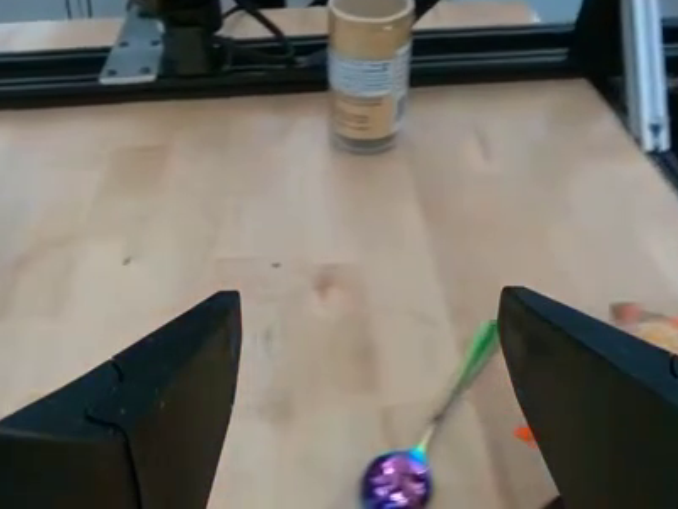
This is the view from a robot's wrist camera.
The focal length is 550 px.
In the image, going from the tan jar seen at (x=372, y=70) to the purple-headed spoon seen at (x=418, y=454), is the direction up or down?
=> down
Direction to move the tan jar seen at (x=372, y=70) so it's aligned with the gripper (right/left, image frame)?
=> left
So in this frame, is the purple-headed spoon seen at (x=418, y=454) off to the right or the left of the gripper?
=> right
